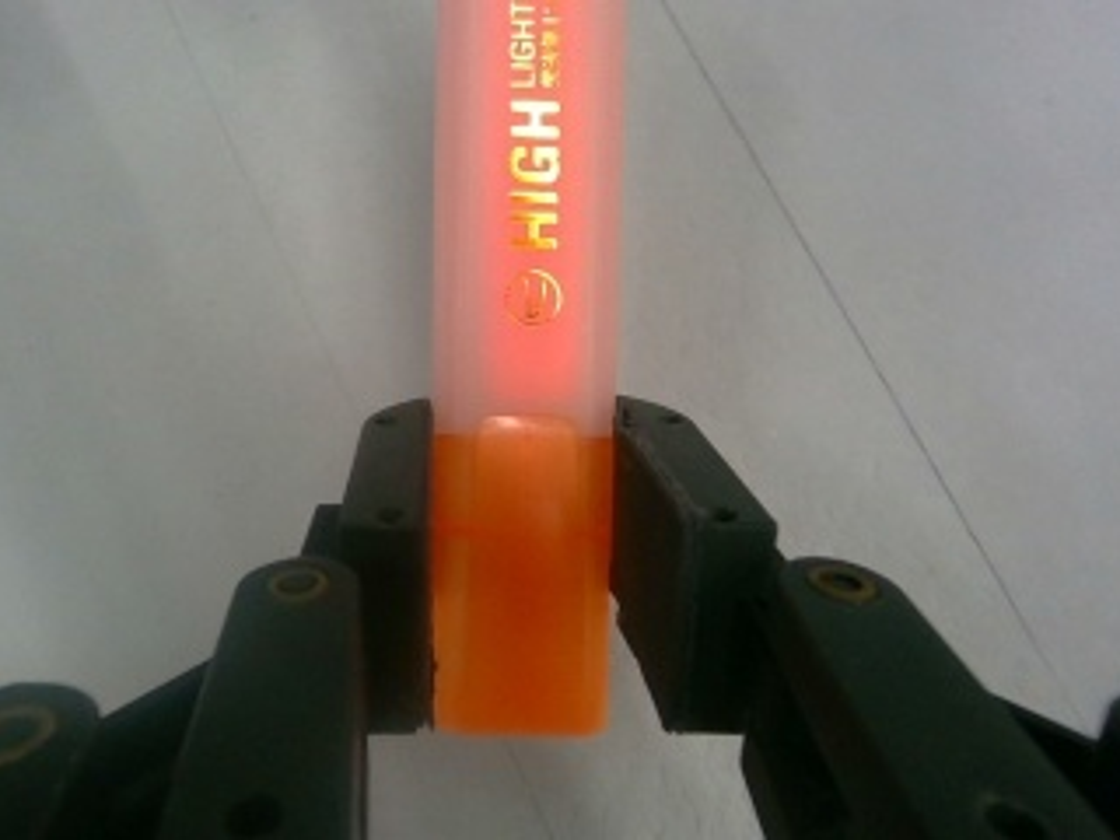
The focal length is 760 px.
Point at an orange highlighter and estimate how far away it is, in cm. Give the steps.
Location: (530, 50)
Edges: (435, 365), (613, 368)
Size in pixels = √((613 - 435)² + (368 - 365)²) = 178 px
Real size ≈ 1.9 cm
Distance from the camera = focal length × real size / size in pixels = 760 × 1.9 / 178 = 8.1 cm
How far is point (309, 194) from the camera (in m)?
0.153
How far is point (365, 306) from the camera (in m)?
0.149
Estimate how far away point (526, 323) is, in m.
0.079
